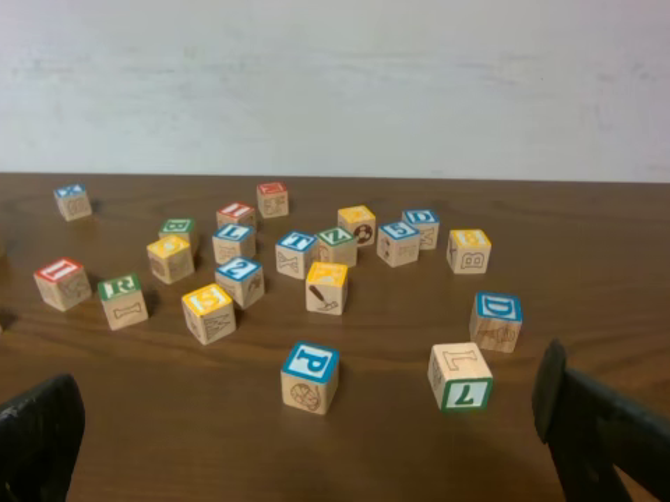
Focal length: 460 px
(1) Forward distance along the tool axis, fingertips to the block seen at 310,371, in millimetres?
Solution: Close to 155 millimetres.
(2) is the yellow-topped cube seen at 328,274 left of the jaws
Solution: No.
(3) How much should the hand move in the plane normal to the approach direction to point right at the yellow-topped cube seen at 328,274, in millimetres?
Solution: It's 18 millimetres right and 101 millimetres down in the gripper's frame.
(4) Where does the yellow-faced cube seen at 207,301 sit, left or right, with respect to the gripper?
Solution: Left, judging by the image.
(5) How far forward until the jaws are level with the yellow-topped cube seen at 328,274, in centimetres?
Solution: The yellow-topped cube seen at 328,274: 25.7 centimetres.
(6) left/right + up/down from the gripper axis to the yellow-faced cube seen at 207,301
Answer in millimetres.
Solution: To center the yellow-faced cube seen at 207,301 on the tool axis, the gripper moves 75 millimetres left and 109 millimetres down.
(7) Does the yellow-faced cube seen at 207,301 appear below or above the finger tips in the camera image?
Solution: The yellow-faced cube seen at 207,301 appears above the finger tips in the camera image.
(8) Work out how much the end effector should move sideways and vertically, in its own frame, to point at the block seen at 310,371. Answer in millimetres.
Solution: The in-plane displacement from the gripper axis to the block seen at 310,371 amounts to 3 millimetres right and 117 millimetres down.
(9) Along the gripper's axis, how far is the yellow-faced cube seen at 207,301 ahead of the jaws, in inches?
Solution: The yellow-faced cube seen at 207,301 is 8.9 inches ahead.
